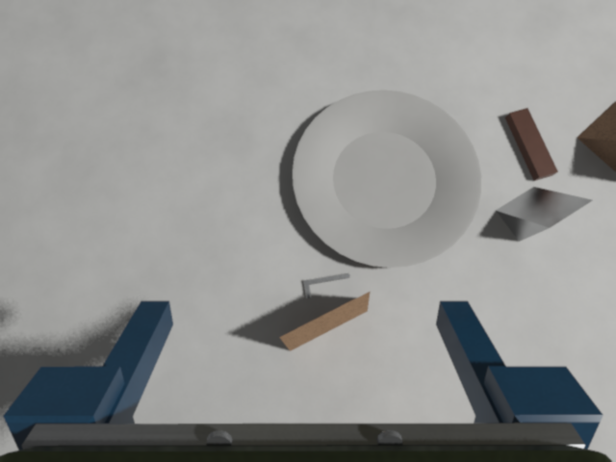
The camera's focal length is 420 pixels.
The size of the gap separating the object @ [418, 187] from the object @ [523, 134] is 1.8 inches.
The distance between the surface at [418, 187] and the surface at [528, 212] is 3.5 inches.
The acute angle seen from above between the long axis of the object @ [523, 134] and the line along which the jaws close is 73 deg.
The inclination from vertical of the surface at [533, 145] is 90 deg.
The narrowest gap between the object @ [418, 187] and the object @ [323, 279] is 0.6 inches.
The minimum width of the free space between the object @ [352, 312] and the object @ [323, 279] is 0.7 inches.
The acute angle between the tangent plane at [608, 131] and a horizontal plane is 50 deg.
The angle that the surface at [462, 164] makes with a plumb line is 75 deg.
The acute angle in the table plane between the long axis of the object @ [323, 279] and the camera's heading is 79 deg.
